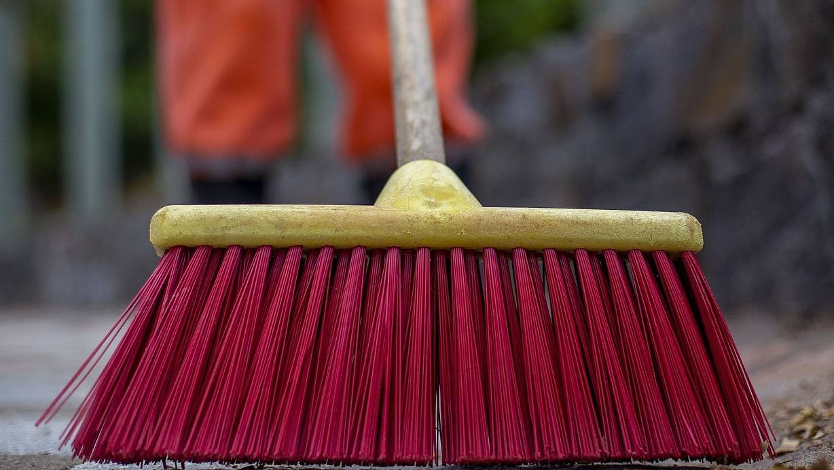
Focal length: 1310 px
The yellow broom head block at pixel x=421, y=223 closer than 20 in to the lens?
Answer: no
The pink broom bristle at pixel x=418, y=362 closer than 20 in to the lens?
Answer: no
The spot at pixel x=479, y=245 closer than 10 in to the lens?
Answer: no
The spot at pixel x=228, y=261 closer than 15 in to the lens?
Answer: no
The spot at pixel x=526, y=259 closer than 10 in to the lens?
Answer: no
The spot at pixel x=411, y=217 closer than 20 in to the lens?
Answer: no
